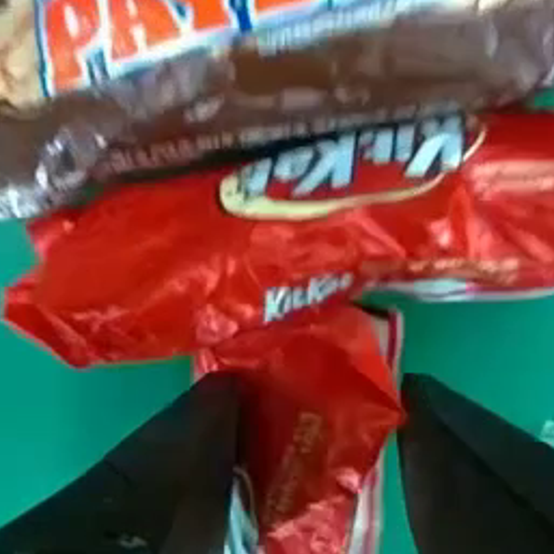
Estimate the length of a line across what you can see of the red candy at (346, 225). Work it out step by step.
Real size ~ 2.0 cm
Edge pixels: (332, 141), (358, 294)
Size in the image = sqrt((358 - 332)**2 + (294 - 141)**2) = 155 px
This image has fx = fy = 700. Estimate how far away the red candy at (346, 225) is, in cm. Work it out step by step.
Distance = focal length * real size / size in the image = 700 * 2.0 / 155 = 9.0 cm
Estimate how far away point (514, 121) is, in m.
0.090
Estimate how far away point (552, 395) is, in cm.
11.3
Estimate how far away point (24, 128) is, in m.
0.093
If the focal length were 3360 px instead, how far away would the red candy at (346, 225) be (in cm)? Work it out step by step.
Distance = focal length * real size / size in the image = 3360 * 2.0 / 155 = 43.4 cm
